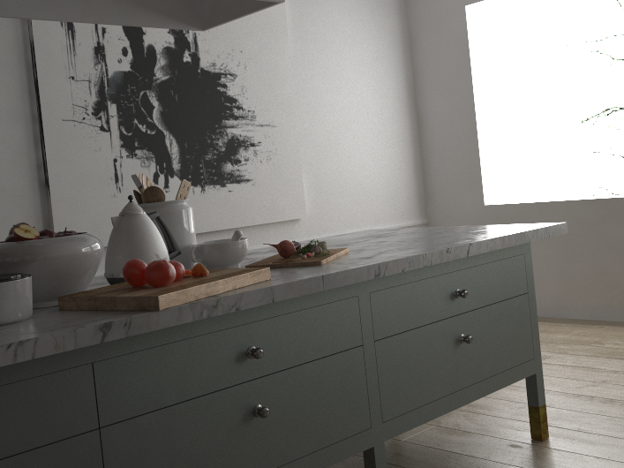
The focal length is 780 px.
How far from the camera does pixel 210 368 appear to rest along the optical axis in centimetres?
174

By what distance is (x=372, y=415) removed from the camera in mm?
2106

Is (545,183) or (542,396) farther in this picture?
(545,183)

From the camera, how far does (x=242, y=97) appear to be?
4169 mm

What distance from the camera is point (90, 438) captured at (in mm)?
1530

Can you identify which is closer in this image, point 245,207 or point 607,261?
point 245,207

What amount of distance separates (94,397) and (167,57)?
8.56ft

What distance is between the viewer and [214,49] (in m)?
4.04

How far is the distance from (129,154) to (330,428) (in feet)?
6.89

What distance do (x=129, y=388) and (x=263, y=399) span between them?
366mm

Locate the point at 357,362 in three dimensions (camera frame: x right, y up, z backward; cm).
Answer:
(12, -33, -207)

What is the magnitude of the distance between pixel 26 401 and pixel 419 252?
1131mm

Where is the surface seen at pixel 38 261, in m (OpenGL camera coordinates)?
(-0.60, -0.06, -1.69)

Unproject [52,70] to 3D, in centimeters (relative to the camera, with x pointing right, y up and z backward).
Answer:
(-116, 73, -341)

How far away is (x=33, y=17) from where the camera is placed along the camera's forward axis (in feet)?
7.04

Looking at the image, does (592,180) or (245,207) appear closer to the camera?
(245,207)

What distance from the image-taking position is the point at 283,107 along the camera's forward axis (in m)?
4.38

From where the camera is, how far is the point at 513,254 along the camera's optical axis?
2.61 m

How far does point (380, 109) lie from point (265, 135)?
1.06 metres

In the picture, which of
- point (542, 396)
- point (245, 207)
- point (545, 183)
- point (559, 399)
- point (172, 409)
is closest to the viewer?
point (172, 409)

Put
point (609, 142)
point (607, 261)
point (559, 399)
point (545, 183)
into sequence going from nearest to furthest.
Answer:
point (559, 399) < point (607, 261) < point (609, 142) < point (545, 183)

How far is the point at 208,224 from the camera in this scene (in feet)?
13.1

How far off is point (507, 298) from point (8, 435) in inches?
65.5
